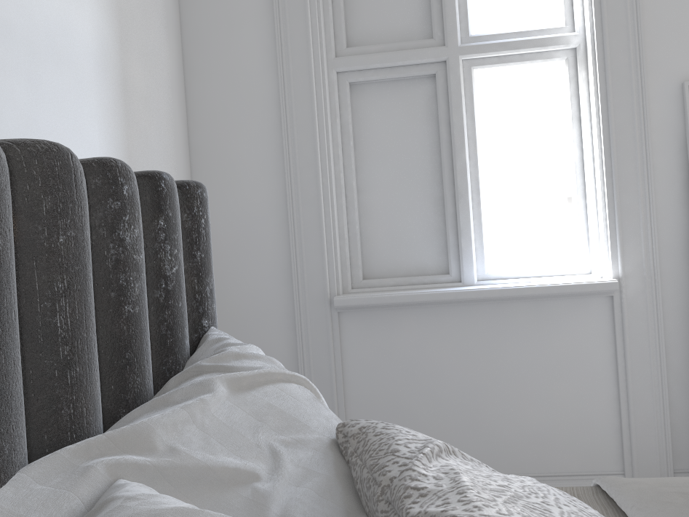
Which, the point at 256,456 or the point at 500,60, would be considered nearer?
the point at 256,456

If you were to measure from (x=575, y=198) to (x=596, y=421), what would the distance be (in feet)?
2.90

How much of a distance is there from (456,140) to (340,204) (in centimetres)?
54

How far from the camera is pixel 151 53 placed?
2.38 metres

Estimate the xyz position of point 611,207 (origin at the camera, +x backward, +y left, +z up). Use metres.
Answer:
(-2.47, -1.03, 0.19)

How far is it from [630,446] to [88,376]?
226cm

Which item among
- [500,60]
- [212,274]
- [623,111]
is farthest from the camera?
[500,60]

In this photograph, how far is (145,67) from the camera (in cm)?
232

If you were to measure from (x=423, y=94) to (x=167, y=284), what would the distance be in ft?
6.17

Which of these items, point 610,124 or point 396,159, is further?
point 396,159

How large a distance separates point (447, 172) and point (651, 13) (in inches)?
38.3

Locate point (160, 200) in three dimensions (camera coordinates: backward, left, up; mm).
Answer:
(-1108, 315, 99)

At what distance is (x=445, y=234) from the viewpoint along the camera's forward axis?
272 cm

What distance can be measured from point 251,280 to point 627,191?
1525mm

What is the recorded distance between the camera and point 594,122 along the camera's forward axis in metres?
2.51

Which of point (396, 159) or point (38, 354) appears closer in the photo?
point (38, 354)

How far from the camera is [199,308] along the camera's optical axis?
1269mm

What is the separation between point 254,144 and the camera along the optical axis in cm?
266

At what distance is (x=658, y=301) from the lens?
245 cm

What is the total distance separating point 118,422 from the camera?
880 millimetres

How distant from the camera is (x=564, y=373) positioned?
2525 millimetres

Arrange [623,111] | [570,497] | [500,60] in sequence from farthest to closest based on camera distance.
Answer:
1. [500,60]
2. [623,111]
3. [570,497]

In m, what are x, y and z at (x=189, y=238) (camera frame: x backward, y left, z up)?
(-1.25, 0.30, 0.04)
